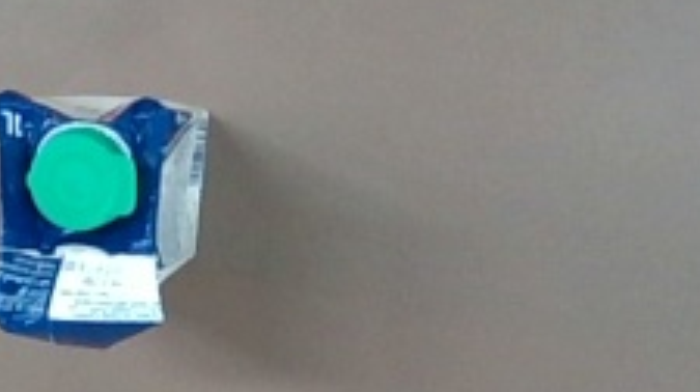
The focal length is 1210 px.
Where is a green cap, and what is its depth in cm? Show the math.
Position in the image: (82, 175)
Opposite edges: (36, 198), (128, 152)
Size in pixels = sqrt((128 - 36)^2 + (198 - 152)^2) = 103 px
Actual size ≈ 3.3 cm
Depth = focal length * actual size / size in pixels = 1210 * 3.3 / 103 = 38.8 cm
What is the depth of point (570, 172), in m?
0.569
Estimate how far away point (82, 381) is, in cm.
58.2
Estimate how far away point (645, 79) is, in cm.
56.5
